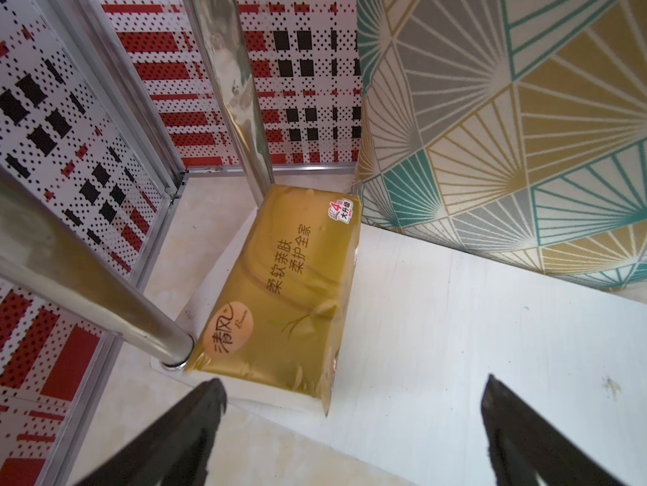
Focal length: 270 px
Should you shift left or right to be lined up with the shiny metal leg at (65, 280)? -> left
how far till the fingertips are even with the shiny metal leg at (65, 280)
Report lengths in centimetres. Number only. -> 4.3
